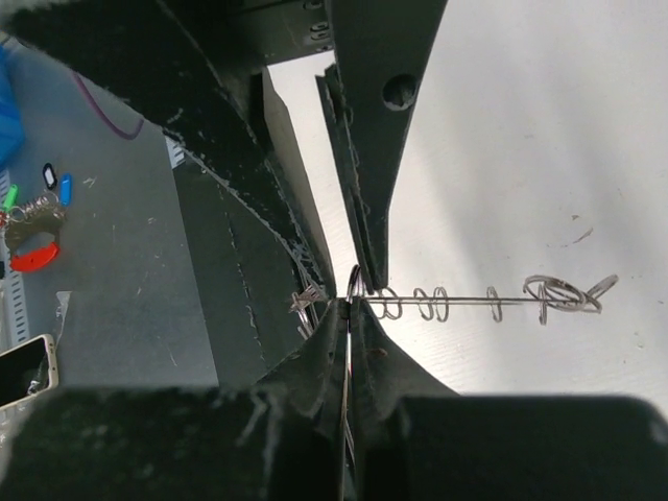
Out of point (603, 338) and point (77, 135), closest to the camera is point (603, 338).
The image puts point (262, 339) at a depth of 47.8 cm.
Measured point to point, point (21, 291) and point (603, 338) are 77.0 cm apart.
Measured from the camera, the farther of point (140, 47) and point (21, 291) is point (21, 291).
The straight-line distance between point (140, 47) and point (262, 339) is 43.0 cm.
